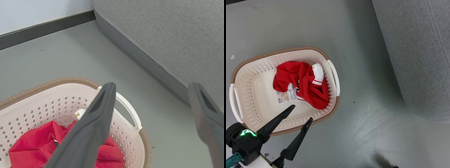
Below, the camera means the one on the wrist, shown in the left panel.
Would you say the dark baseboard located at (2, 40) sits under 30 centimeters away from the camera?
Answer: no
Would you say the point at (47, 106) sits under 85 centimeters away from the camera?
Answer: yes
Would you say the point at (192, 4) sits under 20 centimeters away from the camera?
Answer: no
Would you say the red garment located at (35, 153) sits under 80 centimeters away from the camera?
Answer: yes
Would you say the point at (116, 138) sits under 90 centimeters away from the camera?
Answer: yes
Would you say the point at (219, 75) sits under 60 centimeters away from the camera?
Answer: yes
